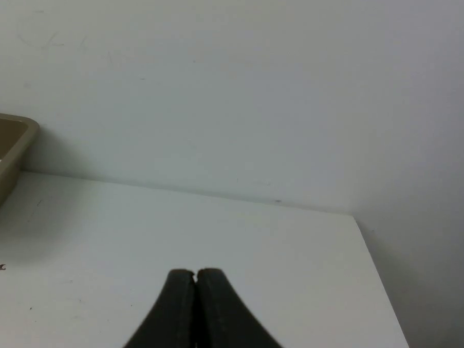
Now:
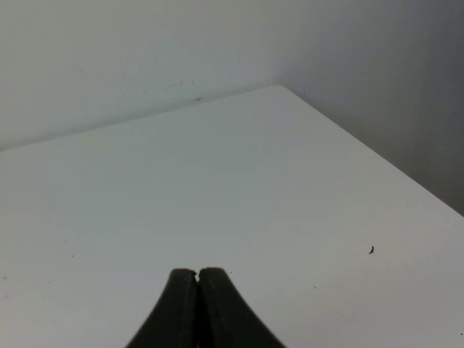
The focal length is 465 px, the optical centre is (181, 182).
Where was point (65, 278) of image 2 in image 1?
[119, 321]
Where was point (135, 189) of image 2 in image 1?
[196, 267]
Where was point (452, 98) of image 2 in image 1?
out of view
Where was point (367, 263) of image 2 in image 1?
out of view
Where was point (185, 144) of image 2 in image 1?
[251, 242]
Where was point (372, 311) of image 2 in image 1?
out of view
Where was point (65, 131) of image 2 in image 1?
[164, 186]
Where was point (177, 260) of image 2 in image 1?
hidden
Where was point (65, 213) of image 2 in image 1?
[137, 263]
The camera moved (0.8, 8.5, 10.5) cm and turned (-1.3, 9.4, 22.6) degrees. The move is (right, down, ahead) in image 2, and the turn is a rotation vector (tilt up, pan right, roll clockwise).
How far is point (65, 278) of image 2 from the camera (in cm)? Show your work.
Match in image 1: (119, 321)
Lens distortion: small
Without the rotation = (119, 321) rotated by (1.3, -9.4, -22.6) degrees = (100, 342)
Shift in y = 342 − 278 = 64 px
Pixels from centre = 342 − 182 = 160 px
Depth = (focal length × move down − pixels from centre × move ahead) / shift = (465 × 8.5 − 160 × 10.5) / 64 = (3952.5 − 1680) / 64 = 2272.5 / 64 = 35.5 cm
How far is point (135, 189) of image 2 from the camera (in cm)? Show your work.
Match in image 1: (196, 267)
Lens distortion: small
Without the rotation = (196, 267) rotated by (1.3, -9.4, -22.6) degrees = (151, 259)
Shift in y = 259 − 189 = 70 px
Pixels from centre = 259 − 182 = 77 px
Depth = (focal length × move down − pixels from centre × move ahead) / shift = (465 × 8.5 − 77 × 10.5) / 70 = (3952.5 − 808.5) / 70 = 3144 / 70 = 44.9 cm
